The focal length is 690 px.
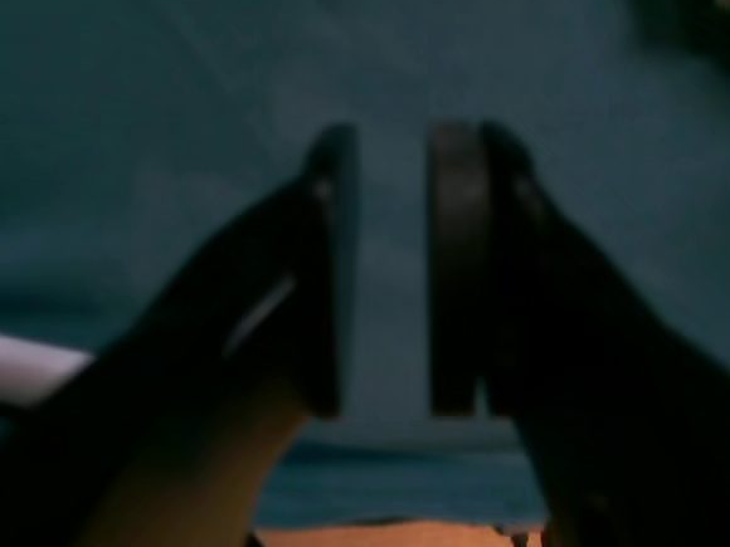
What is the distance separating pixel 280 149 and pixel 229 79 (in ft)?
0.075

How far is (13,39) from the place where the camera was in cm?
18.6

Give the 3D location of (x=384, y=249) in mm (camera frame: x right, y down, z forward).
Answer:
(6, -7, 185)

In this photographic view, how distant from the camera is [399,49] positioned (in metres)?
0.179

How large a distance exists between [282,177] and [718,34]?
0.123m

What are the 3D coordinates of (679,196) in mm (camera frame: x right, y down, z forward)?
(85, -21, 178)

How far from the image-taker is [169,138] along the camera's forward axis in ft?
0.610

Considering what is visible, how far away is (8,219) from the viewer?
191 millimetres

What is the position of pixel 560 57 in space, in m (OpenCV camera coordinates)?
(0.052, -0.058, 0.176)

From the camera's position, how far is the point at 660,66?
0.572ft

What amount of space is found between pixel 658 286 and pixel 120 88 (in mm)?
154

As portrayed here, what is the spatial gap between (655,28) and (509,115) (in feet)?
0.149

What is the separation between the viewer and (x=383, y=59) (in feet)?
0.591

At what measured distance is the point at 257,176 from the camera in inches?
7.29

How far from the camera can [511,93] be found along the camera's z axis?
7.02 inches

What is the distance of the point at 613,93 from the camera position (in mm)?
176

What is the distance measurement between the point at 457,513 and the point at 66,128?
0.148 meters

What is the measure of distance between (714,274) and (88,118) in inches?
6.84
